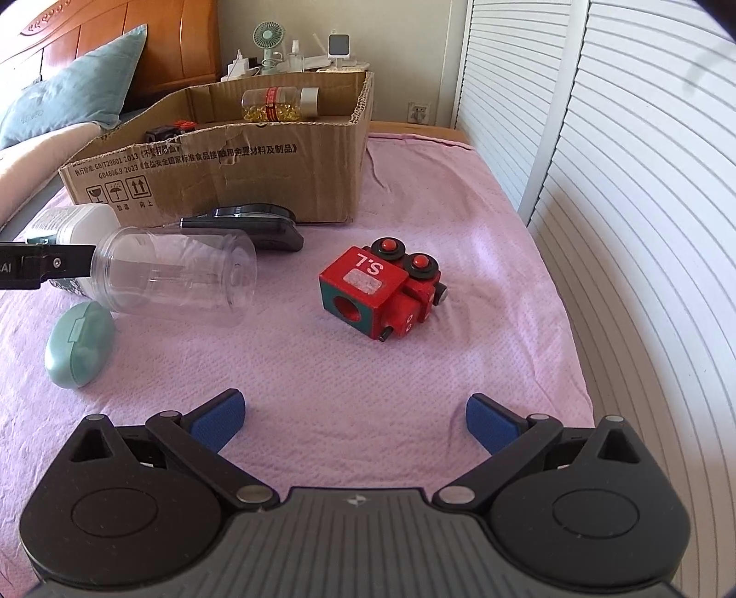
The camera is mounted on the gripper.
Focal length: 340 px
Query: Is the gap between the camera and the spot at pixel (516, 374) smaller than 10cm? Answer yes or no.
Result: no
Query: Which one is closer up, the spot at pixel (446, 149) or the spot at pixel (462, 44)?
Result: spot at pixel (446, 149)
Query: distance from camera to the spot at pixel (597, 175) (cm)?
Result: 35.5
